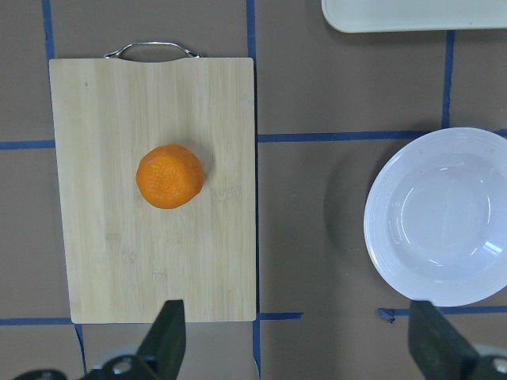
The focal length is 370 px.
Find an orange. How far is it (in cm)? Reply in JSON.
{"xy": [169, 175], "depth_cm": 38.8}
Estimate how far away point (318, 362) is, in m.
0.508
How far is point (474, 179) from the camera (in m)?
0.459
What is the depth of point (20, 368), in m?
0.504
